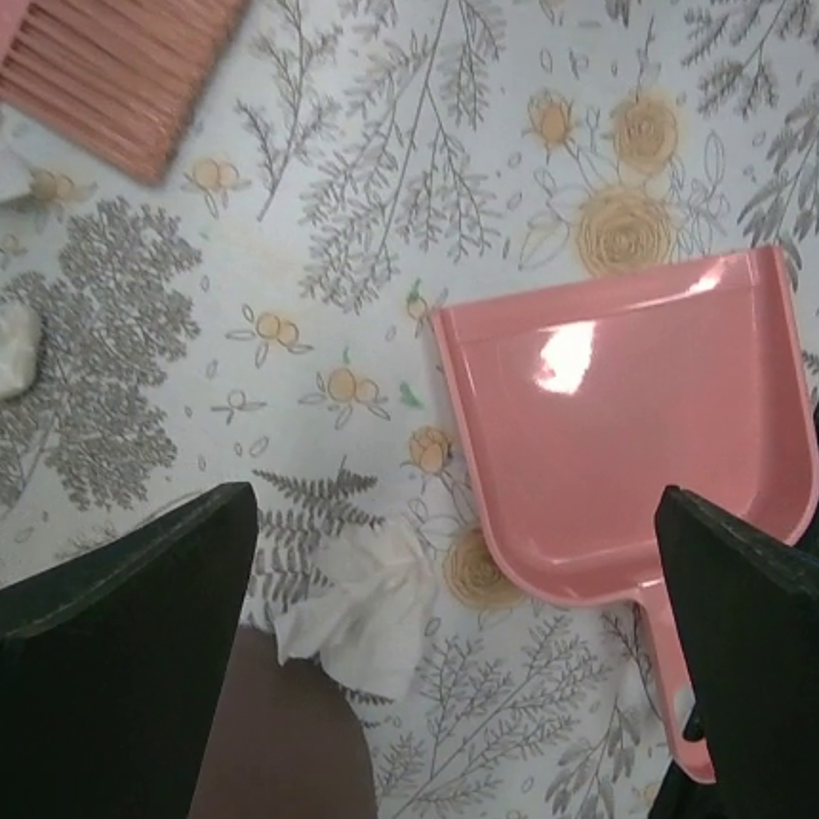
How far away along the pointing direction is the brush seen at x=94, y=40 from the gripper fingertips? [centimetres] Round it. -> Looks like 19 cm.
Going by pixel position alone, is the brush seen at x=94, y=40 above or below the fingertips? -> The brush seen at x=94, y=40 appears above the fingertips in the image.
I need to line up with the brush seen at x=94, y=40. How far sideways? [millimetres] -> 131 mm to the left.
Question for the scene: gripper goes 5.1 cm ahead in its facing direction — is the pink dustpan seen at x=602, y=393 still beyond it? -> yes
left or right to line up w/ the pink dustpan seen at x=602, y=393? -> Right, I think.
